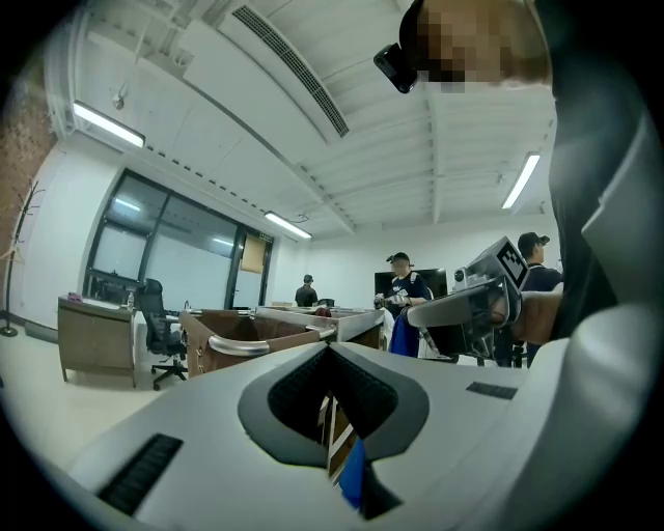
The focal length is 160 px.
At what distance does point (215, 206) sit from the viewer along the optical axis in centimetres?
275.5

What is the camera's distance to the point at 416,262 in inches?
119.97

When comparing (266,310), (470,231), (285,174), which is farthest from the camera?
(470,231)

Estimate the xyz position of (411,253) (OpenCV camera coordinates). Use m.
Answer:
(1.727, -0.222, 3.136)

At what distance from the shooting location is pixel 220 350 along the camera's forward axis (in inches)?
8.45

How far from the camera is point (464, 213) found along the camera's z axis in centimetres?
274.1

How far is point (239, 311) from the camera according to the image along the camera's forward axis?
1.937 feet

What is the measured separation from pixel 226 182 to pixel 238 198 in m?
0.54

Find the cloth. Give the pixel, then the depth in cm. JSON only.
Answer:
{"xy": [402, 333], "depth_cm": 16.4}

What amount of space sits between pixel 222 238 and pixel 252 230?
0.78 metres

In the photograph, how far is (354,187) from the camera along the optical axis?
2543 millimetres

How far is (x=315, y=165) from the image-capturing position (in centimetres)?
210.8

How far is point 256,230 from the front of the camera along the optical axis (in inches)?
146.77

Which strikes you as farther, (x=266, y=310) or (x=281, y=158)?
(x=281, y=158)

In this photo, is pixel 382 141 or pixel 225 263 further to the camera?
pixel 225 263

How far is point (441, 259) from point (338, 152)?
276.3 cm

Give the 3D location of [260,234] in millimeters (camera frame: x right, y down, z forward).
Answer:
(-1804, -751, 3813)

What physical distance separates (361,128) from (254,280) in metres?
3.61
